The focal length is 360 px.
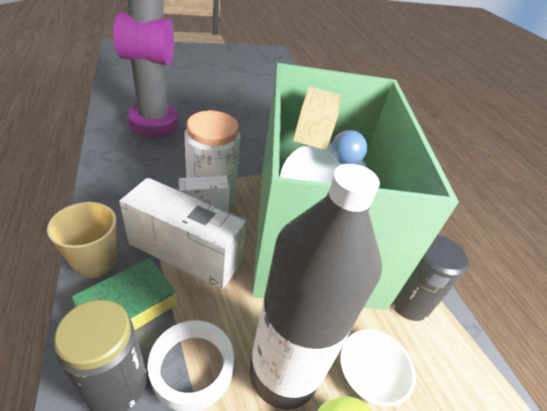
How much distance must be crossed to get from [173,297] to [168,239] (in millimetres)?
80

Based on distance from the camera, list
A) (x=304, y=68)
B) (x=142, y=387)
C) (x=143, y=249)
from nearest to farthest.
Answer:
1. (x=142, y=387)
2. (x=143, y=249)
3. (x=304, y=68)

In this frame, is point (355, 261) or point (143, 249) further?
point (143, 249)

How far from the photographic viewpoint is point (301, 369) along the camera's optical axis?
0.343 meters

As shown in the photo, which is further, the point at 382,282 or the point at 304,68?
the point at 304,68

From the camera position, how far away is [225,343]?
1.449 feet

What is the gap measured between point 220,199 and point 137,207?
5.02 inches

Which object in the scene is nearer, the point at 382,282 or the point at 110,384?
the point at 110,384

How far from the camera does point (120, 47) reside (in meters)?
0.649

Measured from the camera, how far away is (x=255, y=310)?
50.7cm

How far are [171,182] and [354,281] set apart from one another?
0.493m

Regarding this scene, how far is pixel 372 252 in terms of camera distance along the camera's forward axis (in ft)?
0.868

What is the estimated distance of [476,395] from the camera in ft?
1.514

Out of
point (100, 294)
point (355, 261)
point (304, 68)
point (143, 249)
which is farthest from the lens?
point (304, 68)

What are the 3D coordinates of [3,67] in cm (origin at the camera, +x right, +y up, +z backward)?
(-166.6, 85.3, -223.8)

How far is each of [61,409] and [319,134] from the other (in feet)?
1.516

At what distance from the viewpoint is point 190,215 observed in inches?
19.44

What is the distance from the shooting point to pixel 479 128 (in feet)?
8.166

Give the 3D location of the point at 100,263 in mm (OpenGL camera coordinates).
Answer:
(-235, -78, -491)

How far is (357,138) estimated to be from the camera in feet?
1.696

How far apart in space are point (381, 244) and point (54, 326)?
1.372 feet

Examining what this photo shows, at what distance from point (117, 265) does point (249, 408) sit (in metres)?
0.274

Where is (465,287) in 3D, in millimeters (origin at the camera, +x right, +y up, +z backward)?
(774, -329, -1461)
